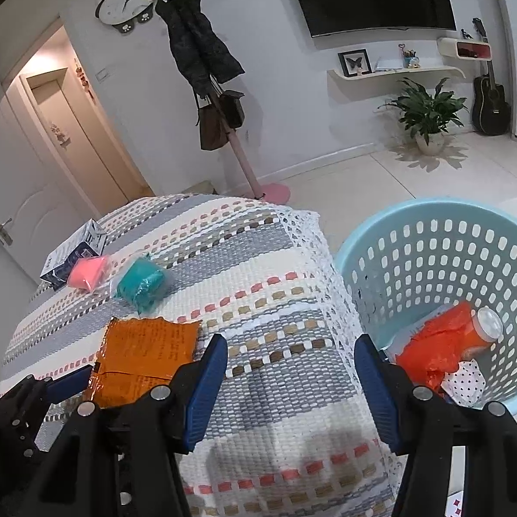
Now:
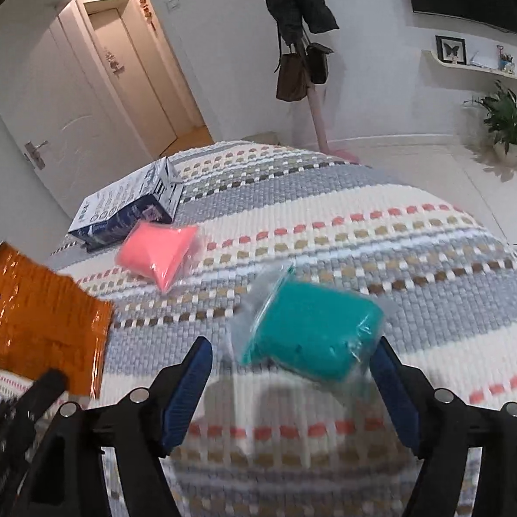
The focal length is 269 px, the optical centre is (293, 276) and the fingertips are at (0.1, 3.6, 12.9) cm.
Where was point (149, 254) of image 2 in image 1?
[83, 275]
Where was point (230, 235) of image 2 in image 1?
[125, 256]
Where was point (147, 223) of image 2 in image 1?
[82, 259]
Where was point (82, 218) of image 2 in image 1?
[48, 267]
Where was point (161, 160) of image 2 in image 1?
[89, 221]
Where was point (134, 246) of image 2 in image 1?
[76, 273]
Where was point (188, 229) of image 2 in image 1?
[104, 257]
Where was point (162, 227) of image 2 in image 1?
[90, 259]
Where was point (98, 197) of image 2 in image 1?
[56, 252]
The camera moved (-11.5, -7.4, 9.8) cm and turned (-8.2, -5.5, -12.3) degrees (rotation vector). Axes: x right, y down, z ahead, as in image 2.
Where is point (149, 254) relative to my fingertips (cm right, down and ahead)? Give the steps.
Match in image 1: (83, 275)
Lens distortion: too large to triangulate
Depth by eye ≈ 16.3 cm
Right of the camera ≈ -9.8 cm
Down from the camera ≈ -1.4 cm
From the fingertips = (right, down, depth) - fingertips = (-9.8, -1.4, 16.3) - (0.1, 3.6, 12.9) = (-9.9, -5.0, 3.4) cm
If I closed now, would that point be between the fingertips? no
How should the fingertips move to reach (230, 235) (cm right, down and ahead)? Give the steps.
Match in image 1: (125, 256)
Lens distortion: too large to triangulate
Depth by eye ≈ 18.5 cm
Right of the camera ≈ -4.5 cm
Down from the camera ≈ -2.9 cm
From the fingertips = (right, down, depth) - fingertips = (-4.5, -2.9, 18.5) - (0.1, 3.6, 12.9) = (-4.6, -6.5, 5.6) cm
If I closed now, would that point be between the fingertips? no
